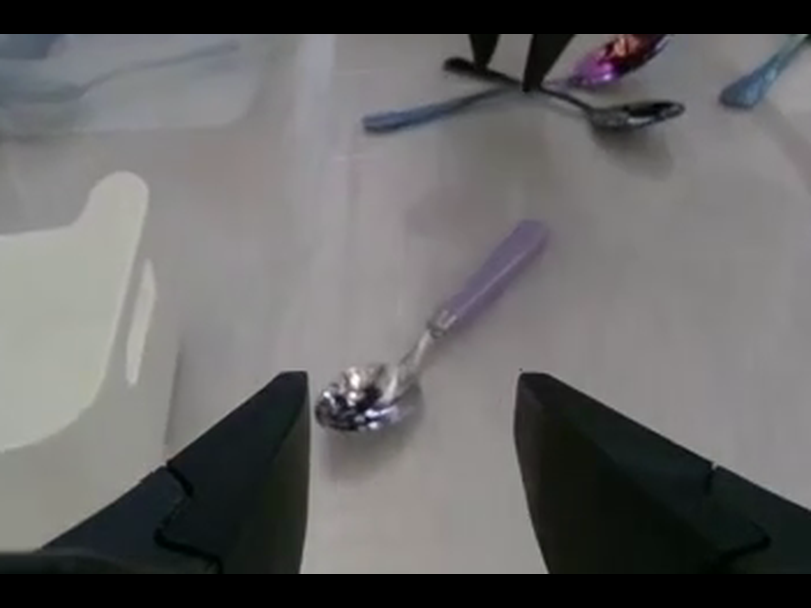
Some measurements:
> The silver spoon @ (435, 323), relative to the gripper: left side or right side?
right
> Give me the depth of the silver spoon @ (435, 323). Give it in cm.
33.7
